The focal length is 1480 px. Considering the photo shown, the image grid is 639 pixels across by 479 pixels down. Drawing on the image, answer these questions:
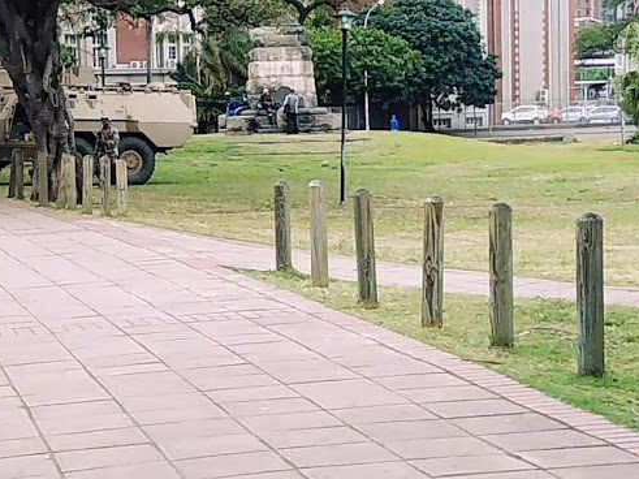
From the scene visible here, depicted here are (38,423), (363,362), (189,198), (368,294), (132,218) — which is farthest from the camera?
(189,198)

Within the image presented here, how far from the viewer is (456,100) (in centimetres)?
7397

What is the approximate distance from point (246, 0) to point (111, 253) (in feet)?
59.5

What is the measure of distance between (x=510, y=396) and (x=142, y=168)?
23.4 m

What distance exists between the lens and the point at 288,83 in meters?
47.4

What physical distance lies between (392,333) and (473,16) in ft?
217

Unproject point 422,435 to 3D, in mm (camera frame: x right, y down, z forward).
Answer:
(486, 926, 6992)

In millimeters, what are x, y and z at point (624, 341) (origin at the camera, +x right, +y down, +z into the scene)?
(2069, 694, 10076)

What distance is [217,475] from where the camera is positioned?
6.36 meters

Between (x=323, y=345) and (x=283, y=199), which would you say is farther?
(x=283, y=199)

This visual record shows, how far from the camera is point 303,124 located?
45.5 m

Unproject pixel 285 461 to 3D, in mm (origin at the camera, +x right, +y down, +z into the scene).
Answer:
(-151, 988, 6569)

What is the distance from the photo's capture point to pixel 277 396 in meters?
7.99

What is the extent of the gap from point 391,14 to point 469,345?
209ft

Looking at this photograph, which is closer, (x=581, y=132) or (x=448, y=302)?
(x=448, y=302)

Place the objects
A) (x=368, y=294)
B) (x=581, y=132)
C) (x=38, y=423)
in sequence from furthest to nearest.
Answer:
(x=581, y=132) → (x=368, y=294) → (x=38, y=423)

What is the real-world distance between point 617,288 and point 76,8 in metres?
28.7

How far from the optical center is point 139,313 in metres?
11.2

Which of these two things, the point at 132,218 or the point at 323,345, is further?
the point at 132,218

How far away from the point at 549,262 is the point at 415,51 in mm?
54120

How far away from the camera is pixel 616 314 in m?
11.3

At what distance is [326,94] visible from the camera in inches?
2644

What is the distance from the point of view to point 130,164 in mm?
30628
